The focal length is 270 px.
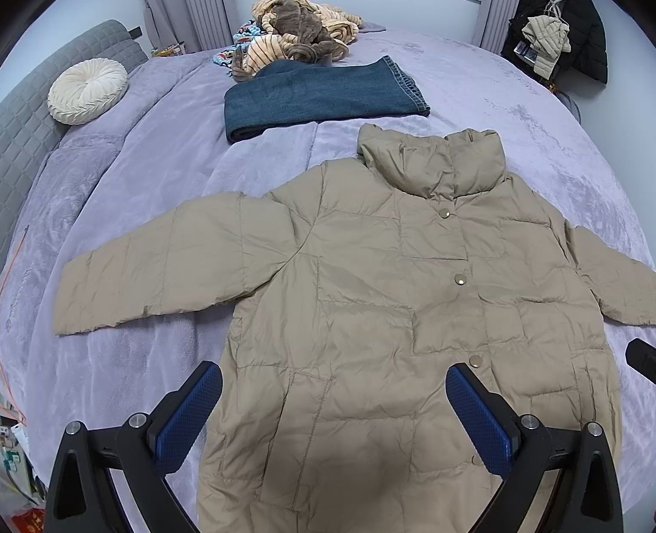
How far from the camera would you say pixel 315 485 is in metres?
0.194

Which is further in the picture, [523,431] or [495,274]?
[495,274]

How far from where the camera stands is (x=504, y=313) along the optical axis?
26.3cm

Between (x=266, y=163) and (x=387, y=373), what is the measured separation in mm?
362

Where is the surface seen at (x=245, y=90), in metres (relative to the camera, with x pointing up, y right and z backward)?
(0.407, -0.187, -0.501)

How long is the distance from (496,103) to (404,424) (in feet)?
2.736

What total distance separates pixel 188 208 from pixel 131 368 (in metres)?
0.227

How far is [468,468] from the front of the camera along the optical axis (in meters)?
0.180

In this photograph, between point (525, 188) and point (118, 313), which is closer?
point (118, 313)

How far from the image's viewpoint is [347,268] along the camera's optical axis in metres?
0.309

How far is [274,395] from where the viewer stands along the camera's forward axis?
9.36 inches

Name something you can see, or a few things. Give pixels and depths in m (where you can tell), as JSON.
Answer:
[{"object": "purple bedspread", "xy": [547, 134]}, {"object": "beige quilted puffer jacket", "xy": [373, 303], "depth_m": 0.284}, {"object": "round cream cushion", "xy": [87, 97]}]

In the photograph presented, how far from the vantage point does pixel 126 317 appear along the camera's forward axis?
26.3cm

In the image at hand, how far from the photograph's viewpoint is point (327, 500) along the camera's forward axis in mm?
184

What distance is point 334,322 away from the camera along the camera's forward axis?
0.273 m

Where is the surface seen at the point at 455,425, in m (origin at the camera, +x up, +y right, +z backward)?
(-0.148, 0.121, -0.202)

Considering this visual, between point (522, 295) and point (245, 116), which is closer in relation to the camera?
point (522, 295)

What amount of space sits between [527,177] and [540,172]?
0.065m
